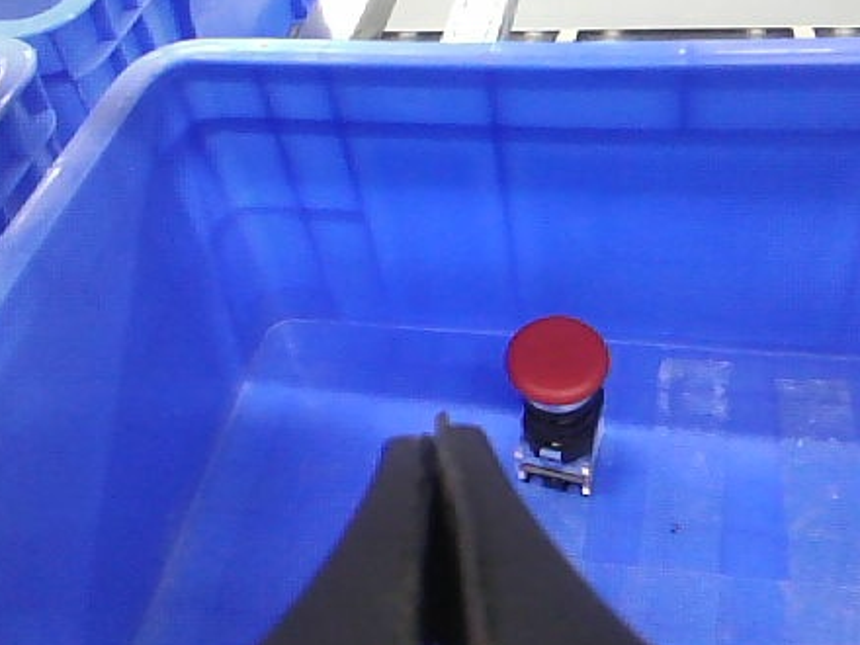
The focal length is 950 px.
Query: To move the blue crate located at <288, 249> farther from the middle of the picture, which way would it have to go, left or right?
Result: Left.
Query: Suppose the blue crate located at <288, 249> gets nudged to the right in the picture; would it end up more centred?
Result: Yes.
